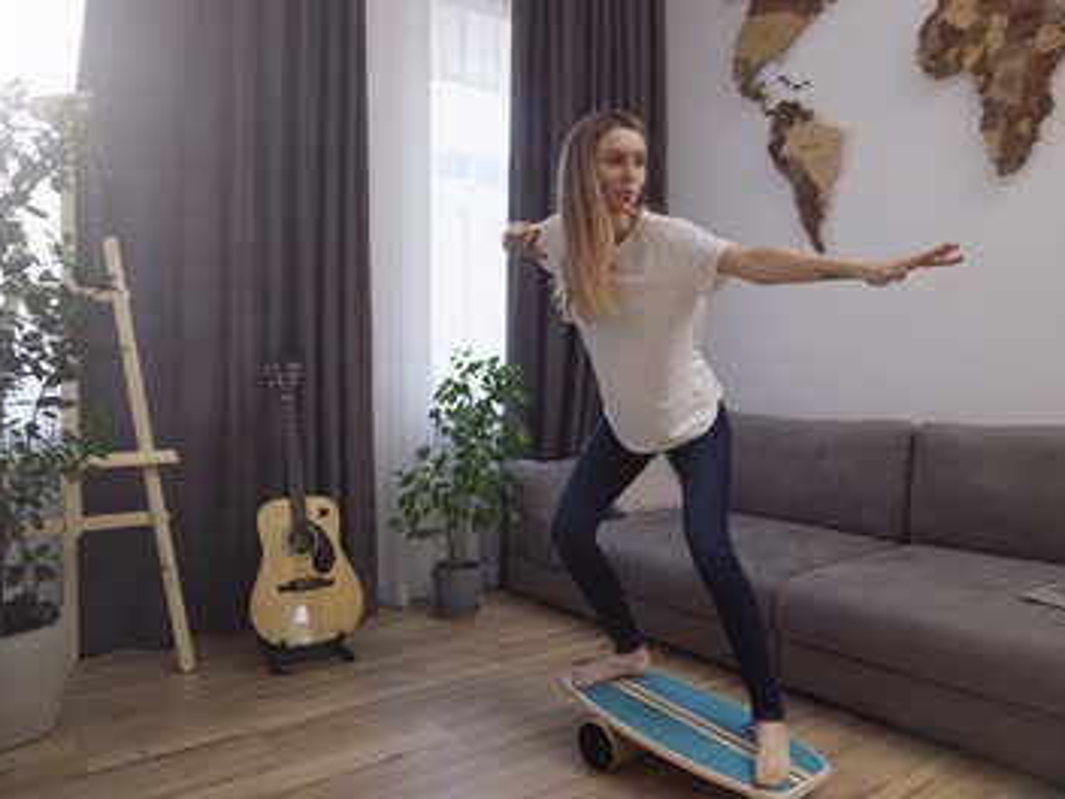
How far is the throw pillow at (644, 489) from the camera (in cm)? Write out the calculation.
Edges: (614, 503), (681, 503)
Actual size ~ 24.7 cm
Apparent size = 681 - 614 = 67 px
Focal length ~ 850 px
Distance = focal length * actual size / apparent size = 850 * 24.7 / 67 = 313.4 cm
